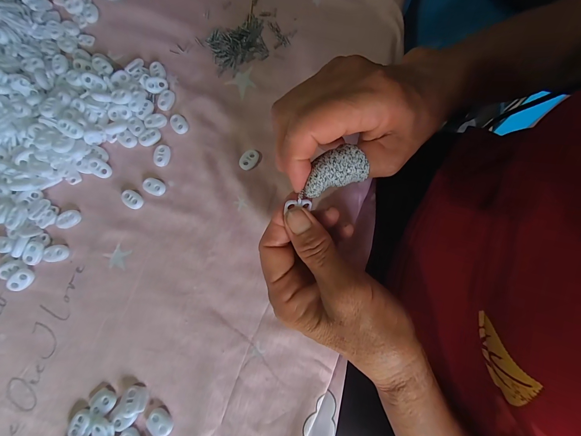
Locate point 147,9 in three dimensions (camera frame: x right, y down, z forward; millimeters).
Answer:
(-164, -239, 311)

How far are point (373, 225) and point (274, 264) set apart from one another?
0.140 meters

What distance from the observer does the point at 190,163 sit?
275 millimetres

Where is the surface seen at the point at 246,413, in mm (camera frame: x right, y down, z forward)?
(-38, 166, 231)

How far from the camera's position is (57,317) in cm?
24.7

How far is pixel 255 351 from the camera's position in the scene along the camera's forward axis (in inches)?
9.46

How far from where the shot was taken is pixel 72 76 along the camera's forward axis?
275 millimetres

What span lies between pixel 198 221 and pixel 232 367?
5.34 inches

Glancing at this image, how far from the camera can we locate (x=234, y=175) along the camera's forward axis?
0.270 meters

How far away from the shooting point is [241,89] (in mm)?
294

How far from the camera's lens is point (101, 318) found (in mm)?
248

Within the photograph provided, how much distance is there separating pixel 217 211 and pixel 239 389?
0.160 meters

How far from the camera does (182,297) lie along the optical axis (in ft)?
0.823

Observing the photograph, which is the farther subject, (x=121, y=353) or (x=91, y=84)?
(x=91, y=84)

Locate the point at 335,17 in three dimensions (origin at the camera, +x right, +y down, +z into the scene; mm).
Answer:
(51, -226, 306)

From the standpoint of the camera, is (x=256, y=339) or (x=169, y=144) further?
(x=169, y=144)

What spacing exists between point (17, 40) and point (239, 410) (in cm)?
42.7

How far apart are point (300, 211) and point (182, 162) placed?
0.166 metres

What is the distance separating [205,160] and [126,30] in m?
0.187

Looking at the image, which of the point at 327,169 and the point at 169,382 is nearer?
the point at 327,169

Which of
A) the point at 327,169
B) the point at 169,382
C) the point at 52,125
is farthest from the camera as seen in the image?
the point at 52,125

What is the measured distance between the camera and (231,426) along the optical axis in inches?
9.02

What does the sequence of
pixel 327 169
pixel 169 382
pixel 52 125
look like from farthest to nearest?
1. pixel 52 125
2. pixel 169 382
3. pixel 327 169
